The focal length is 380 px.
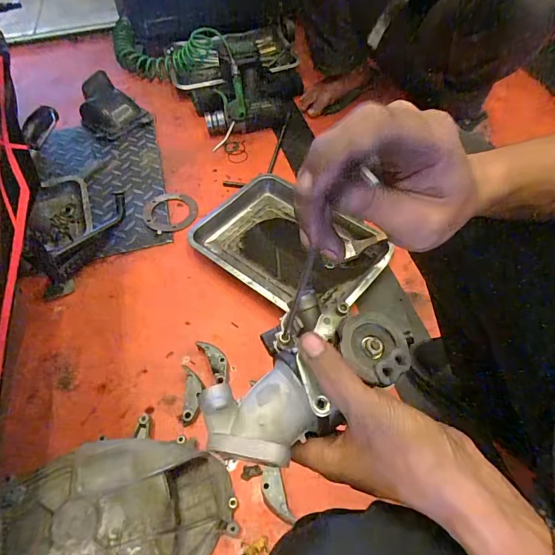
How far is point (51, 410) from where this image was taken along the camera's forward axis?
1.983ft

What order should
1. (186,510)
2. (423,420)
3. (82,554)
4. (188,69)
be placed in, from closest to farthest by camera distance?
(423,420) → (82,554) → (186,510) → (188,69)

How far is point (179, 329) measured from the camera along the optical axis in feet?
2.247

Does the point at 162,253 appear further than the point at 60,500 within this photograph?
Yes

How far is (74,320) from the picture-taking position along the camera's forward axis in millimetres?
695

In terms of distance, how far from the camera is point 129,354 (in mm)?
663

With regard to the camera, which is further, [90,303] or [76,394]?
[90,303]

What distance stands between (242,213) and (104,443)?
1.650 feet

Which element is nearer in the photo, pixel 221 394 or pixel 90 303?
pixel 221 394

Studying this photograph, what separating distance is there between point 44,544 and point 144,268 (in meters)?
0.458

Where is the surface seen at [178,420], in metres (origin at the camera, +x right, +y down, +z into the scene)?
(-0.152, 0.218, 0.586)

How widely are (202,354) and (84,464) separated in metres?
0.232

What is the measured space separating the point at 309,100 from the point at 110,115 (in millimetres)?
547

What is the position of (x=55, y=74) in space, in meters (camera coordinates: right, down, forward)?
(-0.713, -0.651, 1.216)

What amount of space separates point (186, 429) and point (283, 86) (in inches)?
37.95

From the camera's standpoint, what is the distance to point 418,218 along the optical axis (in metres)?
0.185

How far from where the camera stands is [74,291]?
727 mm

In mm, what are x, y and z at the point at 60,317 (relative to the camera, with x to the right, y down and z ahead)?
(-398, 72, 699)

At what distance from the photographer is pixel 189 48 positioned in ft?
3.618

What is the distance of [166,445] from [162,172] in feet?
2.075

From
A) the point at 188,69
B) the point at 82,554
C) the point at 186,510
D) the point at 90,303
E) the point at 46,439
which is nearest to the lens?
the point at 82,554

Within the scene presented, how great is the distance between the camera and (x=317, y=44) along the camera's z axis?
1.108 meters

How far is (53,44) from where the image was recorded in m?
1.380
